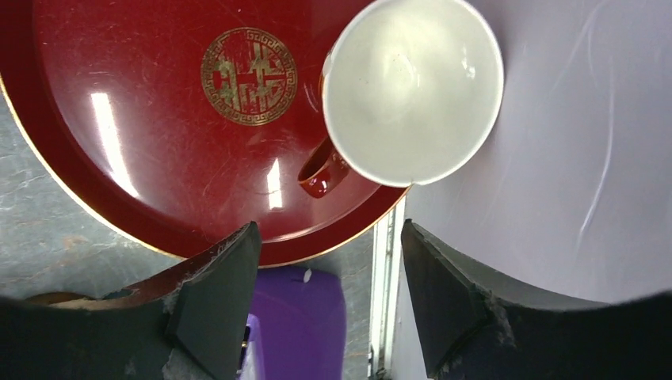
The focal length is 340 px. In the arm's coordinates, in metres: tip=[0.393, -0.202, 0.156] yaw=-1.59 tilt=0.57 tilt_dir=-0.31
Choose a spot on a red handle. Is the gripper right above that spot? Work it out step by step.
Red handle: pixel (325, 169)
Going straight down, the gripper lands at: (309, 176)
Offset right in the picture ≈ 0.010 m
Offset up in the picture ≈ 0.005 m
Picture right, in the arm's axes = (cos(yaw), sin(yaw)) = (cos(-1.59), sin(-1.59)) = (-0.019, -1.000)
Picture up, in the arm's axes = (-sin(yaw), cos(yaw)) = (1.000, -0.019)
Move = offset right × picture right + offset up × picture up = 0.010 × (-0.019, -1.000) + 0.005 × (1.000, -0.019) = (0.005, -0.010) m
Goal = tip + move = (0.393, -0.202) + (0.005, -0.010) = (0.398, -0.212) m
Length of the move = √(0.005² + (-0.010)²) = 0.011 m
Lined up (within 0.02 m)? 0.011 < 0.02, so yes
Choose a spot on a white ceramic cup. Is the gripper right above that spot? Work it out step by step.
White ceramic cup: pixel (414, 67)
Going straight down, the gripper lands at: (309, 176)
Offset right in the picture ≈ 0.080 m
Offset up in the picture ≈ 0.068 m
Picture right, in the arm's axes = (cos(yaw), sin(yaw)) = (cos(-1.59), sin(-1.59)) = (-0.019, -1.000)
Picture up, in the arm's axes = (-sin(yaw), cos(yaw)) = (1.000, -0.019)
Move = offset right × picture right + offset up × picture up = 0.080 × (-0.019, -1.000) + 0.068 × (1.000, -0.019) = (0.066, -0.081) m
Goal = tip + move = (0.393, -0.202) + (0.066, -0.081) = (0.459, -0.283) m
Length of the move = √(0.066² + (-0.081)²) = 0.104 m
Lined up (within 0.02 m)? 0.104 ≥ 0.02, so no
